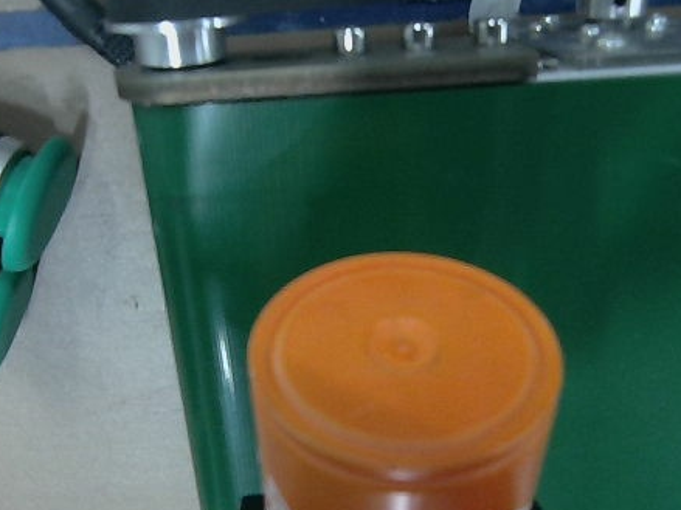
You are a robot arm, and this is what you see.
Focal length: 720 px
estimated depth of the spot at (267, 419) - 10.1 centimeters
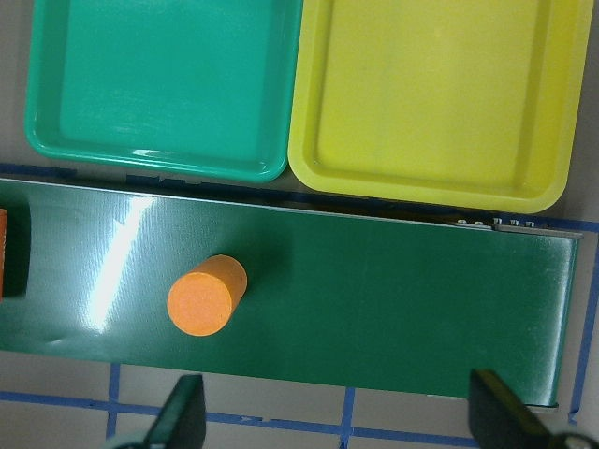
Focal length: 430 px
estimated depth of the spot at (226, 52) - 42.4 centimeters
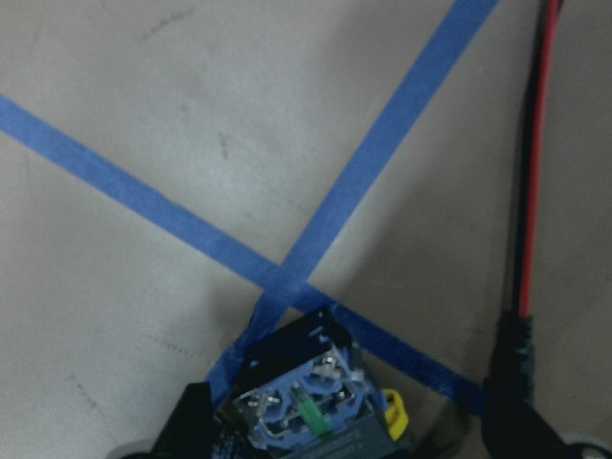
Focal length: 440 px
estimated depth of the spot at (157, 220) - 14.0 centimeters
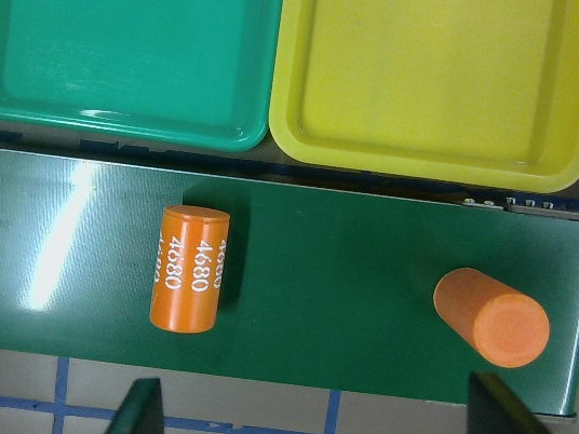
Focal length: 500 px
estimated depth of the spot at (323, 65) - 42.2 centimeters
